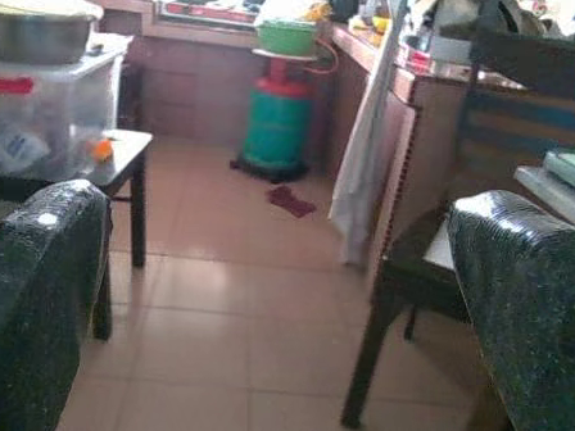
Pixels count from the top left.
The surface at <488, 41> to the surface at <462, 36>, how far (metres)?
Just about 0.117 m.
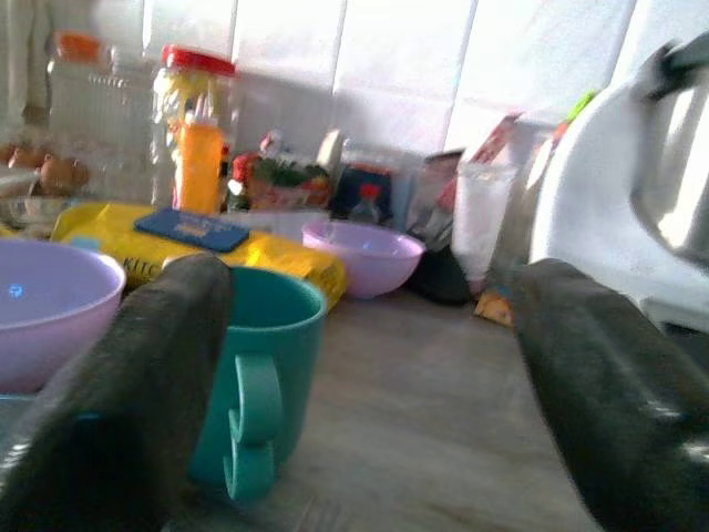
The surface at <569, 340> to the surface at <431, 112>, how far (metres)?
Just about 0.619 m.
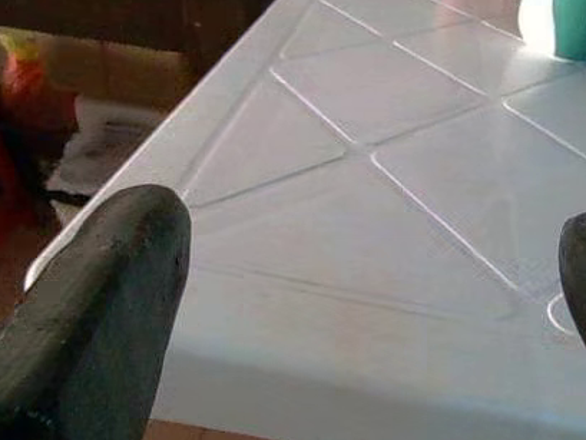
The surface at <297, 284> to the surface at <377, 158>, how far (metres)?
Just about 0.095 m.
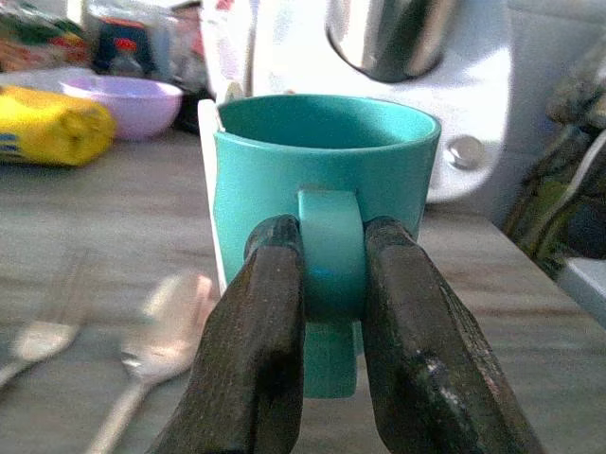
The surface at <551, 375> to the surface at <209, 292>, how far (metres)?
Just about 0.210 m.
